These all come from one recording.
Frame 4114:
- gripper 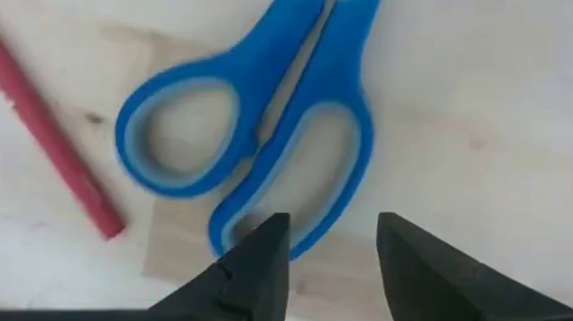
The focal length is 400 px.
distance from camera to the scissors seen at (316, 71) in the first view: 119 millimeters
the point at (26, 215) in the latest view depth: 153 millimeters
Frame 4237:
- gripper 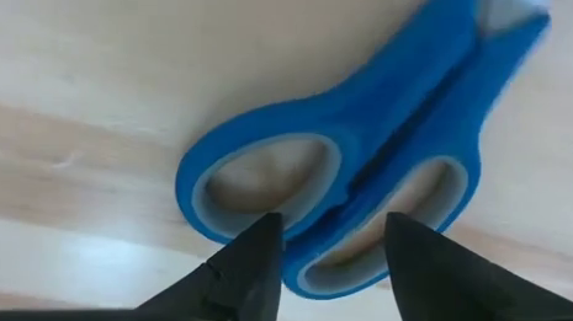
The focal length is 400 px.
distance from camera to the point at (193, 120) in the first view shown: 135 millimeters
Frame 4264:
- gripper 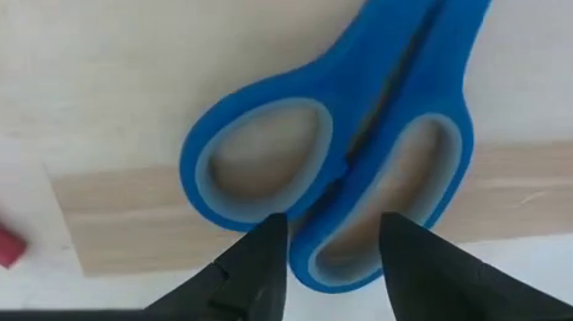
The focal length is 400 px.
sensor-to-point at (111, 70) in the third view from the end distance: 133 millimeters
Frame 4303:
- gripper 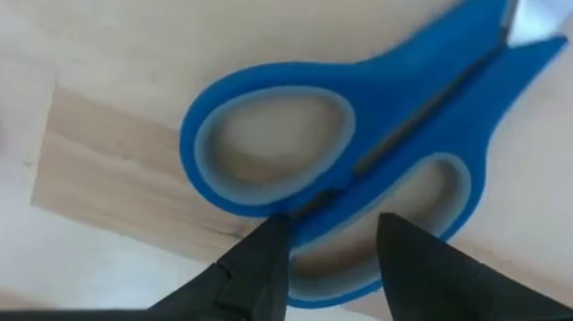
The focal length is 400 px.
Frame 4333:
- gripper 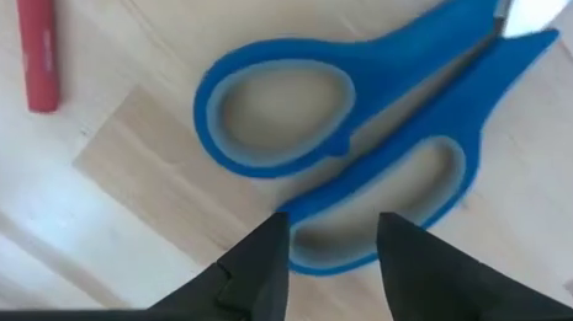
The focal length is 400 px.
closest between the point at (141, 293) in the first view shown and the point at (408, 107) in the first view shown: the point at (408, 107) in the first view shown
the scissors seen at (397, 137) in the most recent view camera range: 116 millimeters
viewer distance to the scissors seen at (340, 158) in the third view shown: 114 millimeters
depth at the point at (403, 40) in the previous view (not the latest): 101 millimeters
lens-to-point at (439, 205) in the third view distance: 124 millimeters
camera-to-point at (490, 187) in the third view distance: 128 millimeters
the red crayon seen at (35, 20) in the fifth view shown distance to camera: 111 millimeters
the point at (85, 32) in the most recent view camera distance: 116 millimeters
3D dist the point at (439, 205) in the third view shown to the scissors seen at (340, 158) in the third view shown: 37 millimeters
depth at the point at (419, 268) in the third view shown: 79 millimeters
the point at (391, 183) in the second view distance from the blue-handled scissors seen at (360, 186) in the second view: 8 millimeters
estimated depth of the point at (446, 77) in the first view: 124 millimeters
